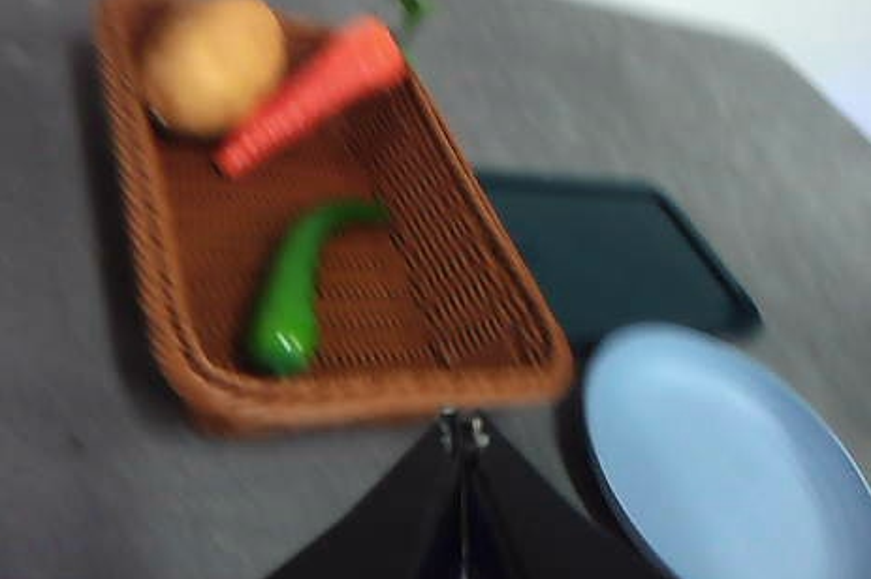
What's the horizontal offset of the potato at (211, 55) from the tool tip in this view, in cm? Left: 13.0 centimeters
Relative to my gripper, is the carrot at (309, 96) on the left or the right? Left
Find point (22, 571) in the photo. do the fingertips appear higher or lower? Higher
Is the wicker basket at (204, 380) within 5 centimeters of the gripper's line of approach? No
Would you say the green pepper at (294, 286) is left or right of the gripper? Left
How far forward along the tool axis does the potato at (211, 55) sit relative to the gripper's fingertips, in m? 0.337 meters
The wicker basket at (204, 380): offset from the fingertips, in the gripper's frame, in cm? Left: 9.5 centimeters; down: 7.6 centimeters; forward: 16.3 centimeters
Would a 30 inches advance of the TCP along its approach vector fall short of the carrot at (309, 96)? No
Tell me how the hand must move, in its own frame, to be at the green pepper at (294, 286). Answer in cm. Left: 7.9 centimeters; down: 7.5 centimeters; forward: 25.2 centimeters
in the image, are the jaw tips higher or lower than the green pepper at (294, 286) Lower
